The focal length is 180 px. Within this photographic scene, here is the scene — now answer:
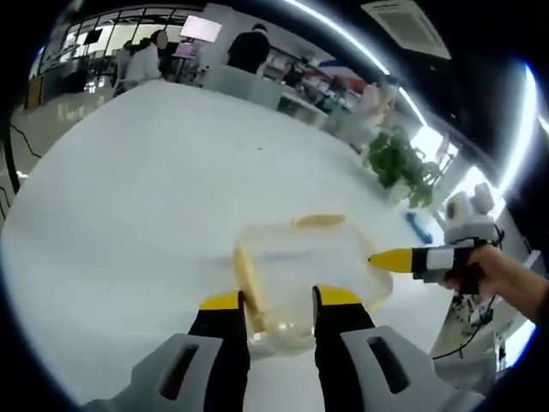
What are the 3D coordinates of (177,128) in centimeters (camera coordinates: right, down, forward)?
(-25.6, -19.7, 37.6)

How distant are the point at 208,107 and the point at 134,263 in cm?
62.6

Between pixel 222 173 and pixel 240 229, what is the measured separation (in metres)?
0.129

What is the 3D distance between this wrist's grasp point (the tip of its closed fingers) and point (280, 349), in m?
0.100

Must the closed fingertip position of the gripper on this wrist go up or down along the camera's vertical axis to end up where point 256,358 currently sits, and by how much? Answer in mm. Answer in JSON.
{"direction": "down", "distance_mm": 96}

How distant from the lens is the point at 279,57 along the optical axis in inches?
134.55

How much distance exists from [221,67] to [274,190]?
81.3 cm

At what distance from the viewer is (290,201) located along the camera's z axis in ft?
1.168

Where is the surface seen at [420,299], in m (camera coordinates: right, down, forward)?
(0.351, 0.230, 0.307)

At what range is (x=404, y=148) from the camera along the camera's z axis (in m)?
0.548

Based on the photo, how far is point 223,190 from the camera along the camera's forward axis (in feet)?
0.950

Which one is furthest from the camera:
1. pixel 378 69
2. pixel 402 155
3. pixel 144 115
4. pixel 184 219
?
pixel 378 69

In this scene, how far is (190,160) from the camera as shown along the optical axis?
30.8cm

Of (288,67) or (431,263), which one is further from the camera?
(288,67)

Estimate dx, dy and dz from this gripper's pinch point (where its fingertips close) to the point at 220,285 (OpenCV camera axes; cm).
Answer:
(-6.1, 3.4, 5.2)

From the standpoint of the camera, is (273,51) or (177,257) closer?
(177,257)

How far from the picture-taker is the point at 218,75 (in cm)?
71.7

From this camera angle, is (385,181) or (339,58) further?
(339,58)

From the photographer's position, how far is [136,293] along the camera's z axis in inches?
4.75

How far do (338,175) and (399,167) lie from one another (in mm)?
248

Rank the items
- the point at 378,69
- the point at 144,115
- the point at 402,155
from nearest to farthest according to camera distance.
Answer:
the point at 144,115, the point at 402,155, the point at 378,69

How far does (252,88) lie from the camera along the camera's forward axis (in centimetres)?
82.6

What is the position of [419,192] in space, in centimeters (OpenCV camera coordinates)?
(57.9, -5.8, 58.8)

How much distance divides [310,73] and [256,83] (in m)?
4.086

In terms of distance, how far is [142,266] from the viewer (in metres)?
0.143

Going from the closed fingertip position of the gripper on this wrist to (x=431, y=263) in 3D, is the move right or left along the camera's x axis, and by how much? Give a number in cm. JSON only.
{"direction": "right", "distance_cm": 16.0}

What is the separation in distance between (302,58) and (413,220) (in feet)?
15.664
